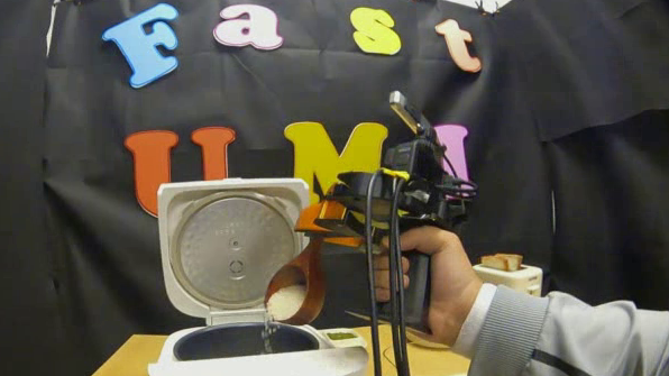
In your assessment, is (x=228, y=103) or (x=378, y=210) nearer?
(x=378, y=210)

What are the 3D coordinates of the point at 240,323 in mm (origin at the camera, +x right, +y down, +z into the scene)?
(-137, 240, 506)

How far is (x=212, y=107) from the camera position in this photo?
3.393 feet

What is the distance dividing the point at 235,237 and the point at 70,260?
2.289 feet

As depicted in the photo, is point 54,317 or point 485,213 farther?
point 485,213

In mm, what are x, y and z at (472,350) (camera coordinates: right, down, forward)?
(137, 152, 278)

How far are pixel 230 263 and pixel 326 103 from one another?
2.585 feet

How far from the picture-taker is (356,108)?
1188 millimetres

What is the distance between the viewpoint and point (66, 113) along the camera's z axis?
2.815 ft

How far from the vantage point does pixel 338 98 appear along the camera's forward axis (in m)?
1.17

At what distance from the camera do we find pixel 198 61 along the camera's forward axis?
104.1 cm

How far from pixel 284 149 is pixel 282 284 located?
0.71 metres

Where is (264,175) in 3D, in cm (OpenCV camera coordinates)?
(-21.0, -4.3, 107.0)

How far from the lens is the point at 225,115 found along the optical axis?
1.04 m

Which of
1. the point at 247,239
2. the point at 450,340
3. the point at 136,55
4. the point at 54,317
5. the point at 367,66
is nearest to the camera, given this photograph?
the point at 450,340

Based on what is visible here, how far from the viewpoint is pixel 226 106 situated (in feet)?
3.44

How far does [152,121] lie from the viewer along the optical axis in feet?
3.16

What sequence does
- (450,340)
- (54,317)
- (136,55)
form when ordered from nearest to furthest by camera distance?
(450,340), (54,317), (136,55)

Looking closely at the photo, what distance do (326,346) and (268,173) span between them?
728 mm

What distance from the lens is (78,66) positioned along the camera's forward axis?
0.90 meters

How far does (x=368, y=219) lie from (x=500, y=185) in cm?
123.9

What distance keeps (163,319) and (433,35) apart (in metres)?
1.57

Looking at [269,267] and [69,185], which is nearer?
[269,267]
